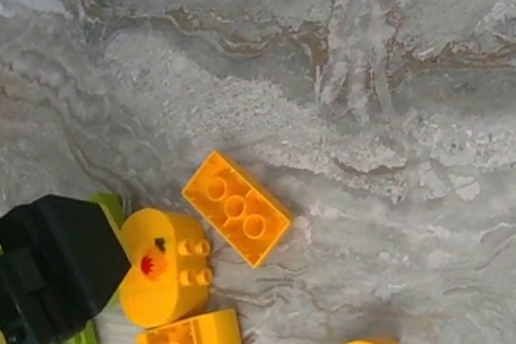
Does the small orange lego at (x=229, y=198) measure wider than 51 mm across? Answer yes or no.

no

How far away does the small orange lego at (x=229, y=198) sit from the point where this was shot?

The small orange lego at (x=229, y=198) sits about 338 mm away.

